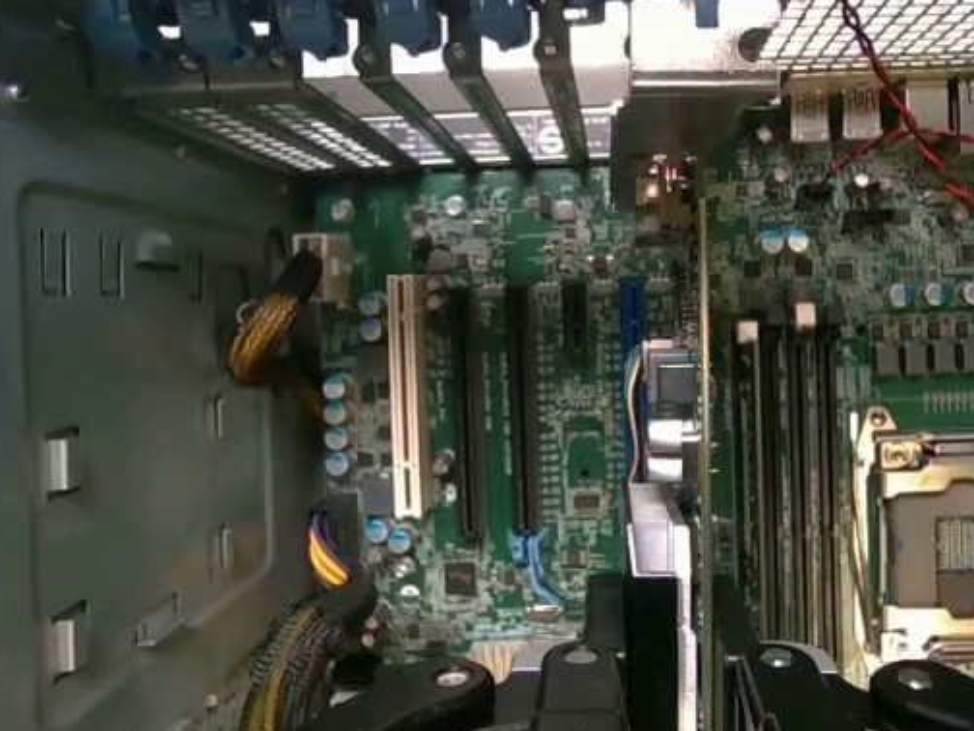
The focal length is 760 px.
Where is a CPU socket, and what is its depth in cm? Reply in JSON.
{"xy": [963, 581], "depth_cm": 27.4}
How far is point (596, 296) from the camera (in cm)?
28.0
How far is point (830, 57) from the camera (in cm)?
23.0
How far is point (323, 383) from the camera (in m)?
0.28
